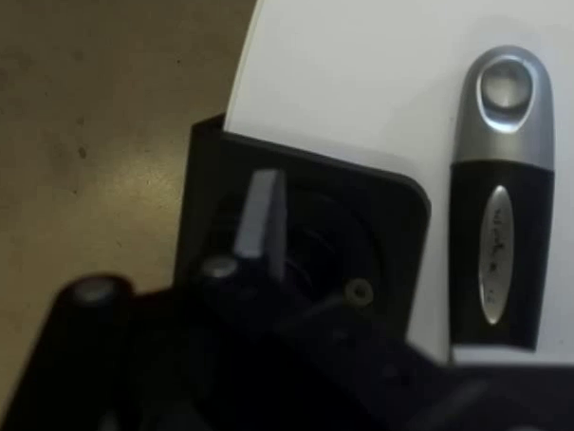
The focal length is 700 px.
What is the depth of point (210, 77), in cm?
105.6
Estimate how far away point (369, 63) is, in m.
0.219
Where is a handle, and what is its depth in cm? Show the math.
Position in the image: (503, 190)
Opposite edges: (494, 344), (503, 161)
Apparent span = √((503 − 494)² + (344 − 161)²) = 183 px
Actual span ≈ 5.1 cm
Distance = focal length × actual span ÷ apparent span = 700 × 5.1 ÷ 183 = 19.5 cm
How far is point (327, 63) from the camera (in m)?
0.223
